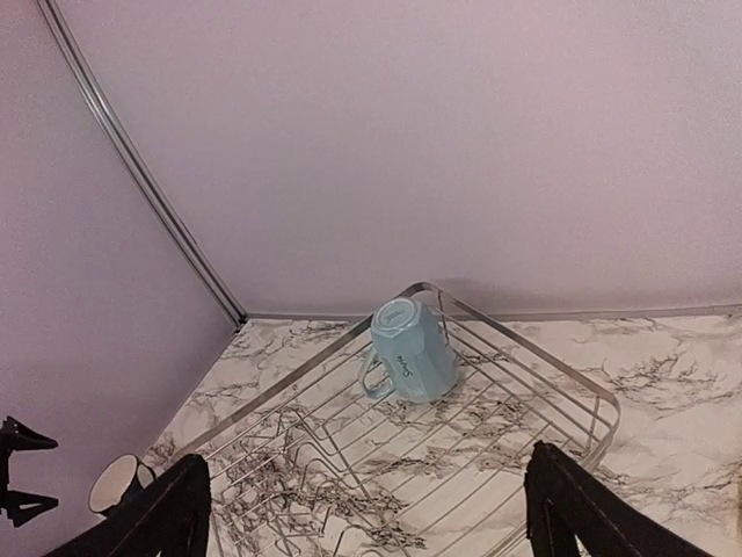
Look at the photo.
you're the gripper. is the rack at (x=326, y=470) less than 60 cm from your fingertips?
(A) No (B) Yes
(B)

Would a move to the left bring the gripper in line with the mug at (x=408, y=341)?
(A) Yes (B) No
(B)

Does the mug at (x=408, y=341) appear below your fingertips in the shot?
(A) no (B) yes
(A)

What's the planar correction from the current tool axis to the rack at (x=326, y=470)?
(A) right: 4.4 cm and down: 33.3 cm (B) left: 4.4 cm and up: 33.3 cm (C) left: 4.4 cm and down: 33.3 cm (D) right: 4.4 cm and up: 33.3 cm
(C)

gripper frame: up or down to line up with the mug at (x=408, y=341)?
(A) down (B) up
(A)

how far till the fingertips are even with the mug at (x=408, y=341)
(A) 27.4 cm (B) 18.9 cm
(A)

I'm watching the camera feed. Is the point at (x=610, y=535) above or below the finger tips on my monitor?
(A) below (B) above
(A)

